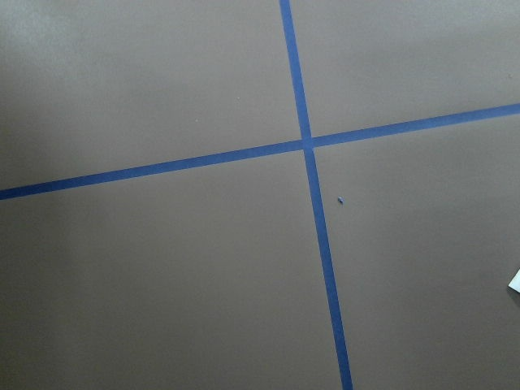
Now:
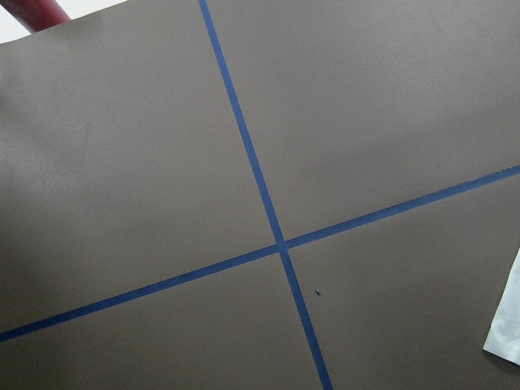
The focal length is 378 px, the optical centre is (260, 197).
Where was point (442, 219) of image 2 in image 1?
[499, 140]
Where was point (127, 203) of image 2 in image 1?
[129, 64]
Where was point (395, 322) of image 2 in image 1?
[420, 244]
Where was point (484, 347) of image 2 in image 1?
[510, 284]
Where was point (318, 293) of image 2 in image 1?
[340, 202]
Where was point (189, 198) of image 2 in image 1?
[206, 70]
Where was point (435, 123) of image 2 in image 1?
[519, 23]
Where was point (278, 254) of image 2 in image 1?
[301, 152]
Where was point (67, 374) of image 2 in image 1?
[49, 249]
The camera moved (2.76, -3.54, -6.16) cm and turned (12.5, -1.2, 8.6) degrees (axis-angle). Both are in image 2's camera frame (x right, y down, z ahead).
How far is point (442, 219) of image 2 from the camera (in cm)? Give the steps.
Match in image 1: (499, 140)
Lens distortion: small
With the camera's turn undone = (499, 140) rotated by (-12.5, 1.2, -8.6) degrees = (500, 187)
Disparity in x = 500 - 442 = 58 px
Pixels from centre = 500 - 260 = 240 px
Depth = (focal length · move right - pixels from centre · move ahead) / disparity = (378 · 2.76 - 240 · (-6.16)) / 58 = (1043.28 - (-1478.4)) / 58 = 2521.68 / 58 = 43.5 cm
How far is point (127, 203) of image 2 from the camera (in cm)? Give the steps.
Match in image 1: (129, 64)
Lens distortion: small
With the camera's turn undone = (129, 64) rotated by (-12.5, 1.2, -8.6) degrees = (132, 171)
Disparity in y = 171 - 203 = -32 px
Pixels from centre = 171 - 197 = -26 px
Depth = (focal length · move down - pixels from centre · move ahead) / disparity = (378 · (-3.54) - (-26) · (-6.16)) / (-32) = (-1338.12 - 160.16) / (-32) = -1498.28 / (-32) = 46.8 cm
